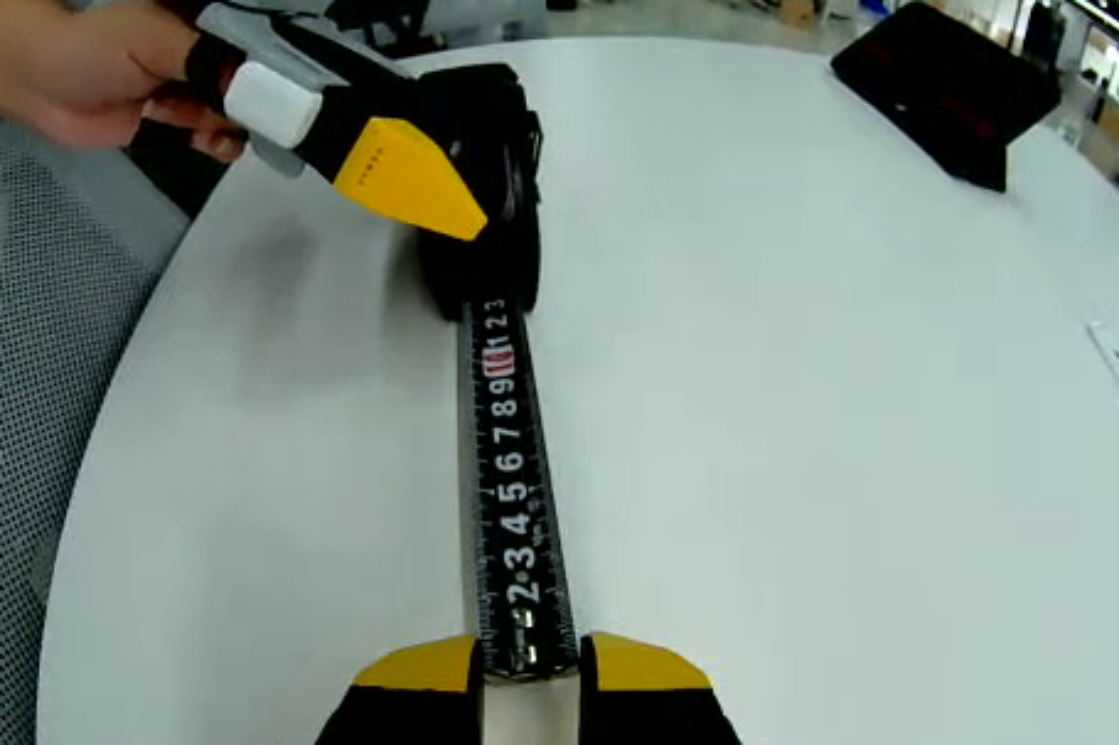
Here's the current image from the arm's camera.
> Please work out how wide the tape measure is.
A) 0.022 m
B) 0.035 m
A) 0.022 m
